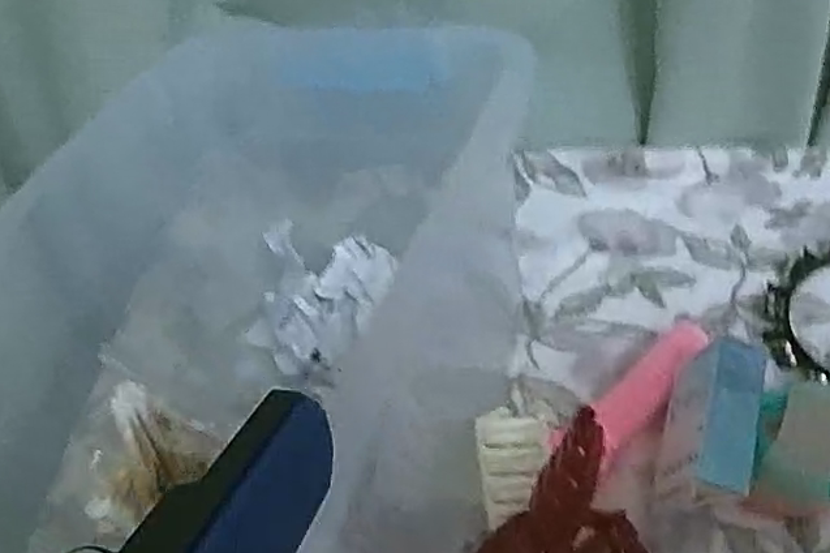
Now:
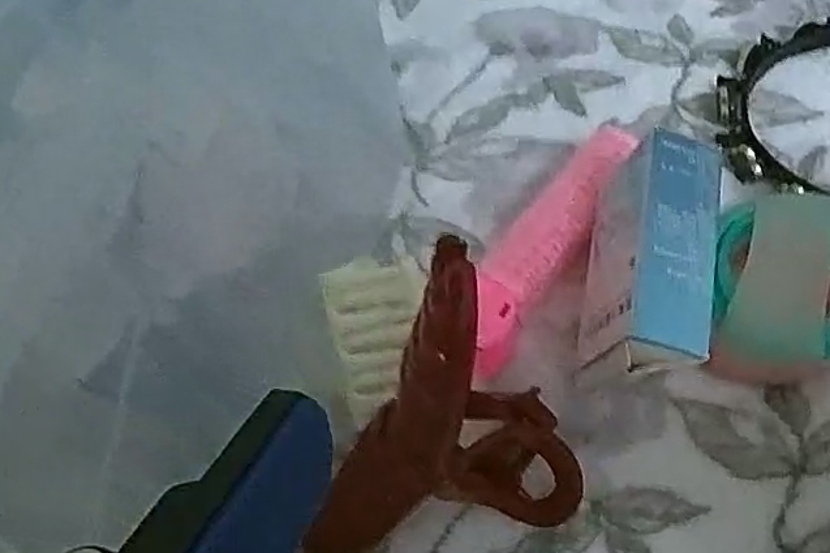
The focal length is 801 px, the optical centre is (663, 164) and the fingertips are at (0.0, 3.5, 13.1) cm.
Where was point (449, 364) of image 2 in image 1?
[578, 489]
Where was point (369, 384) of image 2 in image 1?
[503, 498]
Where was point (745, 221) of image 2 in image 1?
[782, 399]
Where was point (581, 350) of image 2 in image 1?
[657, 486]
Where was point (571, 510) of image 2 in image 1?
out of view
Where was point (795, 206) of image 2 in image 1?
[819, 389]
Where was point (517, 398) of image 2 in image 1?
[609, 515]
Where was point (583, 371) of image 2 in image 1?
[658, 500]
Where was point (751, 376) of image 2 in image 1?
[776, 510]
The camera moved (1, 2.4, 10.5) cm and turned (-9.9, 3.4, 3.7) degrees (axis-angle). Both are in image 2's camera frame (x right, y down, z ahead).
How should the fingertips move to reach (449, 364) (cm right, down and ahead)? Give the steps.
Same point in image 1: (578, 489)
Lens distortion: noticeable, but triangulation still works here
With the camera's turn undone = (578, 489) rotated by (9.9, -3.4, -3.7) degrees = (551, 345)
Parallax in x = 551 − 449 = 102 px
Pixels from centre = 551 − 663 = -112 px
Depth = (focal length × move right − pixels from centre × move ahead) / parallax = (801 × 1 − (-112) × 10.5) / 102 = (801 − (-1176)) / 102 = 1977 / 102 = 19.4 cm
Right of the camera ≈ -5.4 cm
Down from the camera ≈ 5.1 cm
From the fingertips = (right, down, depth) − fingertips = (-5.4, 5.1, 19.4) − (0.0, 3.5, 13.1) = (-5.4, 1.6, 6.3) cm
If I closed now, would that point be between the fingertips? no
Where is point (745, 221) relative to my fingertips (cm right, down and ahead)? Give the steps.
Same point in image 1: (782, 399)
Lens distortion: too large to triangulate
Depth ≈ 27.4 cm
Right of the camera = (x − centre x) × depth / focal length = (745 − 663) × 27.4 / 801 = 2.8 cm
Down from the camera = (y − centre y) × depth / focal length = (221 − 164) × 27.4 / 801 = 1.9 cm
From the fingertips = (right, down, depth) − fingertips = (2.8, 1.9, 27.4) − (0.0, 3.5, 13.1) = (2.8, -1.6, 14.3) cm
If I closed now, would that point be between the fingertips? no
